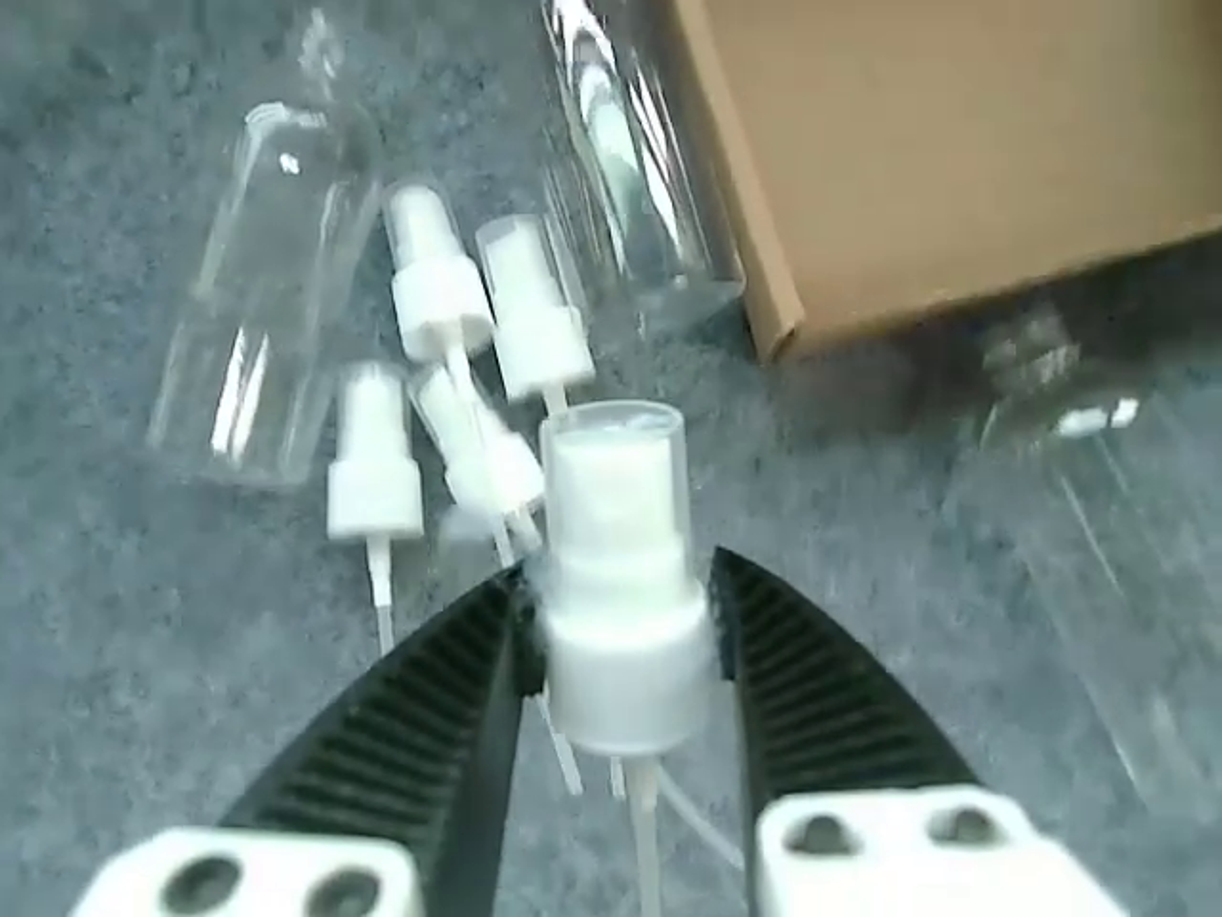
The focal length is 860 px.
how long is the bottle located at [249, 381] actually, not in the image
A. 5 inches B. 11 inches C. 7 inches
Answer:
A
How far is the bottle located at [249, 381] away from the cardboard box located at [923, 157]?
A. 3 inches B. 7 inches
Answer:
B
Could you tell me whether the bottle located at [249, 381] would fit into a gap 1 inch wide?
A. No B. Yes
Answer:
A
